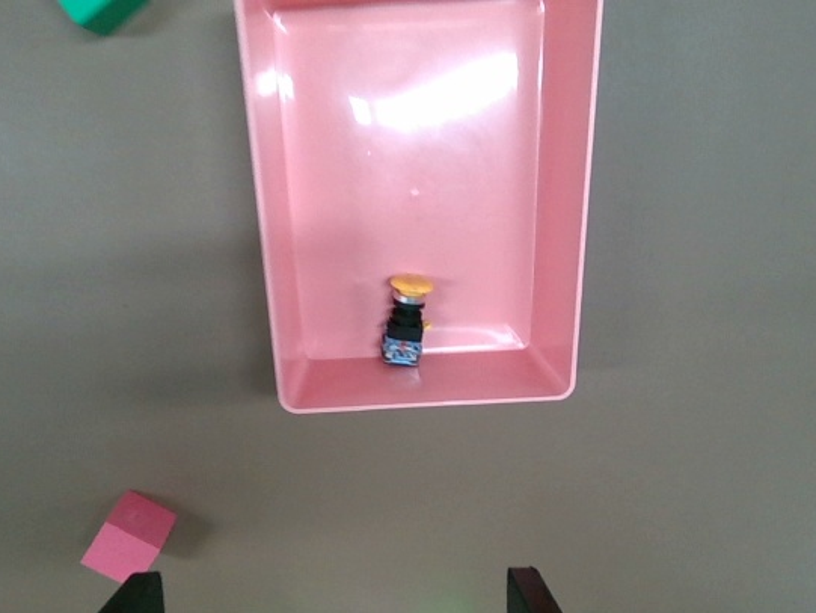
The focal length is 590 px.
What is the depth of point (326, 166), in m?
0.503
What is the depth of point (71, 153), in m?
0.497
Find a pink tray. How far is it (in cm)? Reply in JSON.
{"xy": [423, 129], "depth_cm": 49.2}
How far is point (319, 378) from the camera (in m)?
0.528
